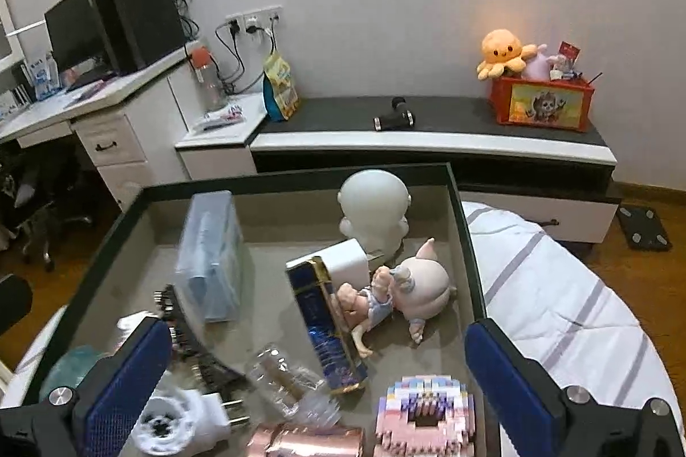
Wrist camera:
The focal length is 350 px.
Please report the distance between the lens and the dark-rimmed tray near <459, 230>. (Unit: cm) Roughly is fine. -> 21 cm
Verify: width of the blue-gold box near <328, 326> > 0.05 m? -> no
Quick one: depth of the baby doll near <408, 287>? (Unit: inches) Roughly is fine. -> 8 in
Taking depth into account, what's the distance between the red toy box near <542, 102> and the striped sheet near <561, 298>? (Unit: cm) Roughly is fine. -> 92 cm
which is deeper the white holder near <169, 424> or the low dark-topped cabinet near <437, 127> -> the low dark-topped cabinet
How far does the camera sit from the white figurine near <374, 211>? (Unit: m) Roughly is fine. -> 0.23 m
